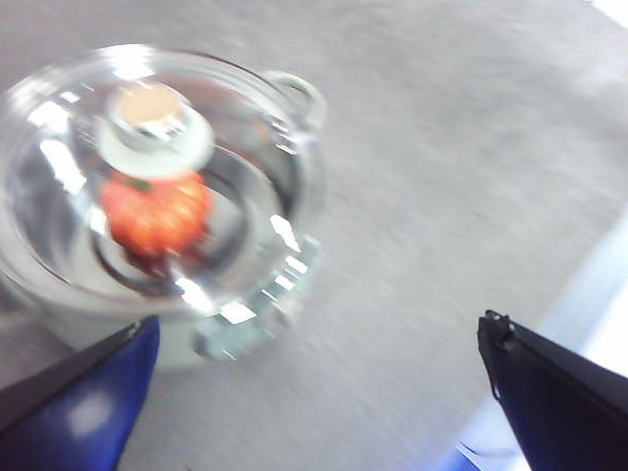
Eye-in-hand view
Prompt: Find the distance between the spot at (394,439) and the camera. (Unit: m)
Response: 0.099 meters

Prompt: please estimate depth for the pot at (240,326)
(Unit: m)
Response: 0.348 meters

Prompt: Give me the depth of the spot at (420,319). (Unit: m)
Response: 0.475 meters

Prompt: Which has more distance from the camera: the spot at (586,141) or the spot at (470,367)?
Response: the spot at (586,141)

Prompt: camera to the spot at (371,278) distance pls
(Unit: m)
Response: 0.489 meters

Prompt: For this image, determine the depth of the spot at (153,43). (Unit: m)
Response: 0.592 meters

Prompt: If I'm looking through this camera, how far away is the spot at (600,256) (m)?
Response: 0.543 meters

